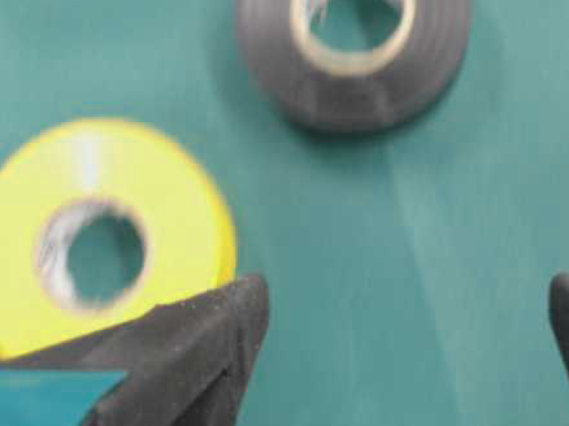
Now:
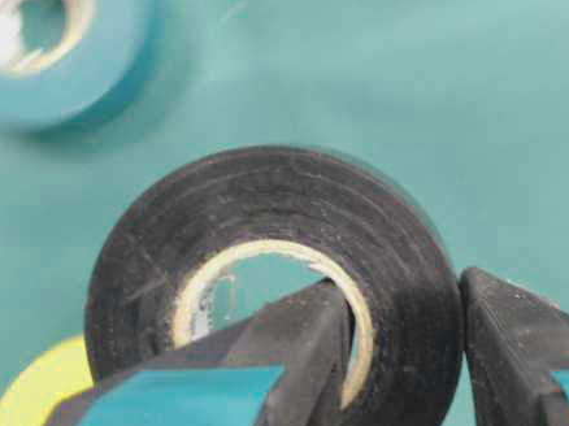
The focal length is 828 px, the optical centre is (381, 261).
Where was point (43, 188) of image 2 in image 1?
[51, 8]
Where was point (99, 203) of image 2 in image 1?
[104, 23]
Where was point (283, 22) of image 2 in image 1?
out of view
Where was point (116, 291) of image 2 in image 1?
moved
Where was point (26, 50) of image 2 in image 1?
out of view
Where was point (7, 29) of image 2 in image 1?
out of view
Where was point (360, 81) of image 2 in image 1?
out of view
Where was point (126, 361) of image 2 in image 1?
on the gripper
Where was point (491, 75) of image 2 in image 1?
out of view
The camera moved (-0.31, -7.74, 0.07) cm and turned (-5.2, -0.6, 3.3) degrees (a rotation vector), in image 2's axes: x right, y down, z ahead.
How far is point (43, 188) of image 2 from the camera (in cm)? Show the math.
Match in image 1: (51, 8)
Lens distortion: small
With the camera's turn undone = (51, 8) rotated by (5.2, 0.6, -3.3) degrees = (34, -55)
Disparity in y = -55 - 188 = -243 px
Pixels from centre = -55 - 261 = -316 px
Depth = (focal length * move down - pixels from centre * move ahead) / disparity = (828 * (-7.74) - (-316) * 0.07) / (-243) = (-6408.72 - (-22.12)) / (-243) = -6386.6 / (-243) = 26.3 cm
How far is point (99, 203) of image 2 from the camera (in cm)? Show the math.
Match in image 1: (104, 23)
Lens distortion: small
With the camera's turn undone = (104, 23) rotated by (5.2, 0.6, -3.3) degrees = (90, -43)
Disparity in y = -43 - 203 = -246 px
Pixels from centre = -43 - 261 = -304 px
Depth = (focal length * move down - pixels from centre * move ahead) / disparity = (828 * (-7.74) - (-304) * 0.07) / (-246) = (-6408.72 - (-21.28)) / (-246) = -6387.44 / (-246) = 26.0 cm
